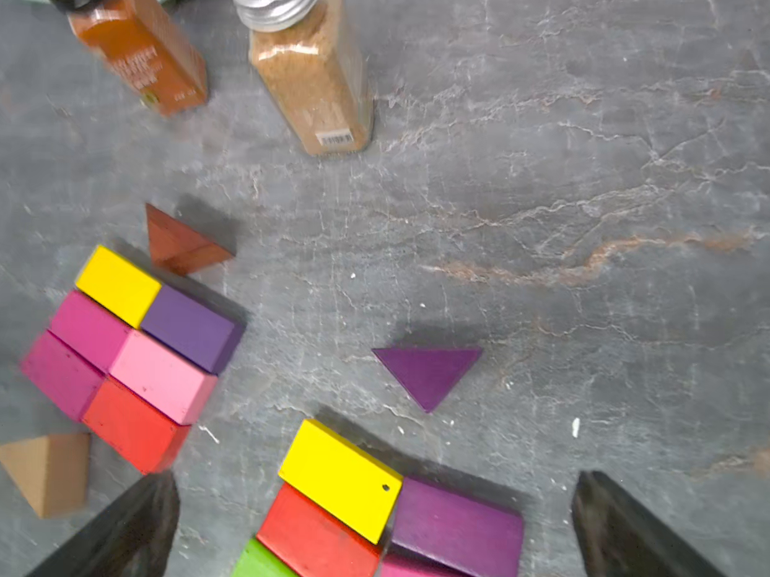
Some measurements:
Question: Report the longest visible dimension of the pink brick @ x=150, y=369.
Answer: ~63 millimeters

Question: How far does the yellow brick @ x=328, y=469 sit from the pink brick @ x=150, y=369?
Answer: ~124 millimeters

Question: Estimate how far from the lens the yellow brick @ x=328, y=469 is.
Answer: ~218 millimeters

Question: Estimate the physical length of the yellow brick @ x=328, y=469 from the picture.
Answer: ~60 millimeters

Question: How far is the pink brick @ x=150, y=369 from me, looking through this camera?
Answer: ~253 millimeters

